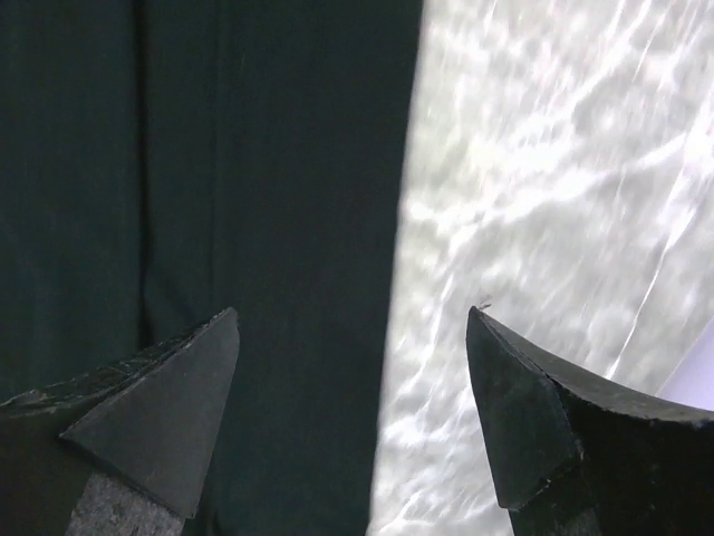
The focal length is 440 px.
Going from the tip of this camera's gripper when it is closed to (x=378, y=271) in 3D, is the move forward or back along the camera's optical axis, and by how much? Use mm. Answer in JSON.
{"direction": "forward", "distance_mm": 124}

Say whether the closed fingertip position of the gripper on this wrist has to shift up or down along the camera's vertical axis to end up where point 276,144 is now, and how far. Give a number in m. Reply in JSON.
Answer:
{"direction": "up", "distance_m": 0.090}

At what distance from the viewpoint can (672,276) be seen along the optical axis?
0.29 metres

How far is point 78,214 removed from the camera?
258 millimetres

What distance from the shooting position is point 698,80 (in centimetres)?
27.2

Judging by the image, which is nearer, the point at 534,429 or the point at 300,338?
the point at 534,429

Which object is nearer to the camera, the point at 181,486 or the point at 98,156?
the point at 181,486

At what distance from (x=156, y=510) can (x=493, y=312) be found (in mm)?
234

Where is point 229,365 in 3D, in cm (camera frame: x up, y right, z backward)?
(-3.2, -4.4, -14.0)

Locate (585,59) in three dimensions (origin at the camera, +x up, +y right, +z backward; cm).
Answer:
(12.6, 13.4, -26.5)

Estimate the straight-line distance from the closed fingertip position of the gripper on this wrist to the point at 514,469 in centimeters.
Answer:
6.9

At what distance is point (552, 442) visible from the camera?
79mm

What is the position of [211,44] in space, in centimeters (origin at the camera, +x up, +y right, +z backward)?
(12.6, -8.8, -24.8)

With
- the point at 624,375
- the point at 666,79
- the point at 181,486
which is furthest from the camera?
the point at 624,375

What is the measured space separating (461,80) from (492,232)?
94mm

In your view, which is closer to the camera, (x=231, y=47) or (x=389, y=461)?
(x=231, y=47)

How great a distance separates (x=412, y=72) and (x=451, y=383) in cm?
19.8

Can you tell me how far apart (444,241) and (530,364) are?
0.19m

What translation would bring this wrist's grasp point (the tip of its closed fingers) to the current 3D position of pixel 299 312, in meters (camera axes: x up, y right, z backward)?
(-0.010, -0.036, -0.124)

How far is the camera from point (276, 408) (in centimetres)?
28.1

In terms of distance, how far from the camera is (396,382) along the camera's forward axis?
0.29 m

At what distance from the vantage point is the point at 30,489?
0.199 feet

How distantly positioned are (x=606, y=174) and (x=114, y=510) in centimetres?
29.9

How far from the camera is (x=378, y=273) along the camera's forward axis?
27.3 centimetres

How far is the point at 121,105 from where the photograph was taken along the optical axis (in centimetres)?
25.0

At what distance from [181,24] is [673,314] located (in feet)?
1.18

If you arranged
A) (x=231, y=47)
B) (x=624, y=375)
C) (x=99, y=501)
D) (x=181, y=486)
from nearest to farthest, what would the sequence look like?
(x=99, y=501), (x=181, y=486), (x=231, y=47), (x=624, y=375)
